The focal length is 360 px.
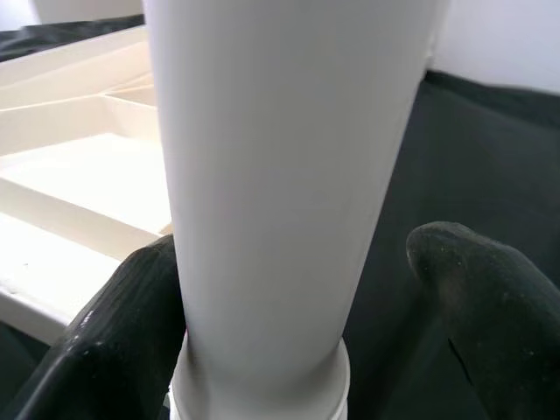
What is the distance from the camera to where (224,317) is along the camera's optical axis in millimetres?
63

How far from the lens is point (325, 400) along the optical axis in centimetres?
8.0

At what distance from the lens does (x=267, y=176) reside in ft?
0.17

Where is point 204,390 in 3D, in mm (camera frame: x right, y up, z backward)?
(-17, -42, -79)

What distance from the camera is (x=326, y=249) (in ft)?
0.19

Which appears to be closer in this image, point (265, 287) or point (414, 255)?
point (265, 287)

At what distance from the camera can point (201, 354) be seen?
7.4cm

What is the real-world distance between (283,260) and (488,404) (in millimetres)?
49

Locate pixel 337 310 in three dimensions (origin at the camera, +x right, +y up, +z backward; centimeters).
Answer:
(1.1, -2.0, -6.7)

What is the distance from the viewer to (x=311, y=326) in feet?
0.21

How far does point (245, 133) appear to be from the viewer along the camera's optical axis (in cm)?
4.9

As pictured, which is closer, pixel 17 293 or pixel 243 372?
pixel 243 372

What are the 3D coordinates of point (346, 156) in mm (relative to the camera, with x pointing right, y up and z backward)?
(10, 7, -51)

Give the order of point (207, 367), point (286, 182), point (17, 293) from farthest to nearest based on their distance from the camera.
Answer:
point (17, 293) > point (207, 367) > point (286, 182)

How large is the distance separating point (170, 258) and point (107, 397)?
0.03m

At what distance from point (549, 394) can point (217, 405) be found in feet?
0.21

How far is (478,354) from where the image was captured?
0.07m

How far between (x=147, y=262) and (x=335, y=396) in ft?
0.18

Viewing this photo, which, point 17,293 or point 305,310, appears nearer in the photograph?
point 305,310

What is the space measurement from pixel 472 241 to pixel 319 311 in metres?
0.04

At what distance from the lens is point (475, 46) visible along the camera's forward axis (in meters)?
0.39

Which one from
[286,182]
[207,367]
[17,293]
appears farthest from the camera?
[17,293]
